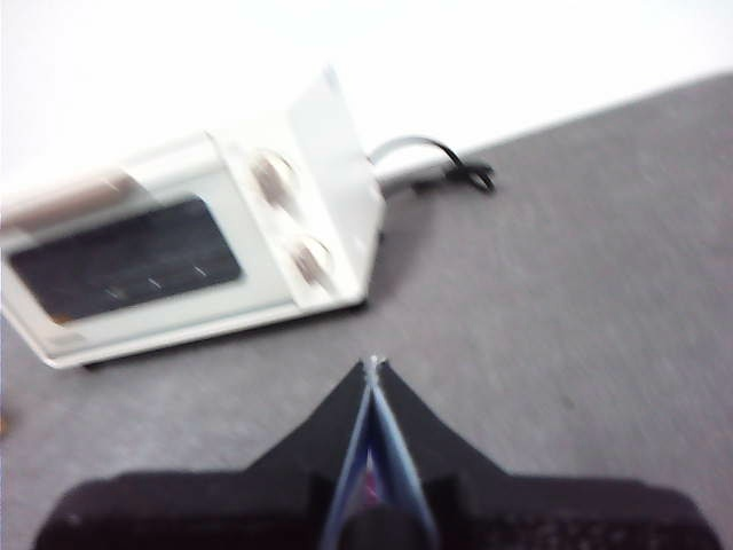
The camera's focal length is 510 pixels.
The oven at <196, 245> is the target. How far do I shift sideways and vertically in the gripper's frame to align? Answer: left by 6.2 in and down by 2.7 in
